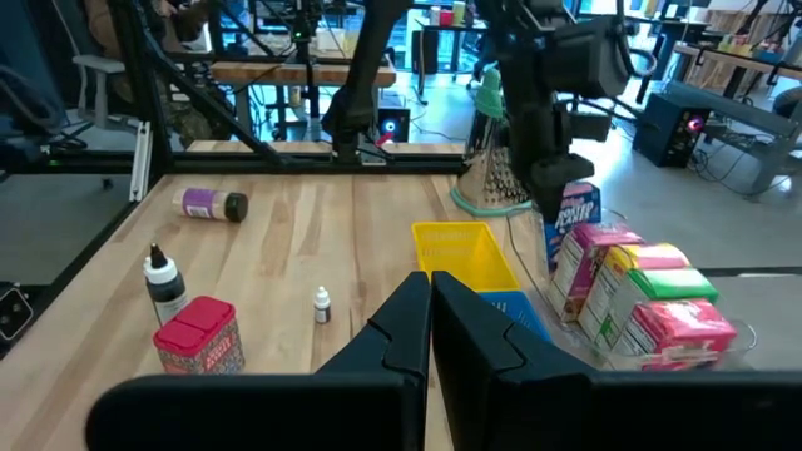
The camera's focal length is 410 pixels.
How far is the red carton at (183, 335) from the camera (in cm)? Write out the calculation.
Actual size ≈ 7.4 cm
Edge pixels: (153, 337), (238, 334)
Size in pixels = √((238 − 153)² + (337 − 334)²) = 85 px
Depth = focal length × actual size / size in pixels = 410 × 7.4 / 85 = 35.7 cm
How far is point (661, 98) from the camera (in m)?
3.10
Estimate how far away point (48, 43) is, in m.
2.62
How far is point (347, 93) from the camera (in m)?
0.75
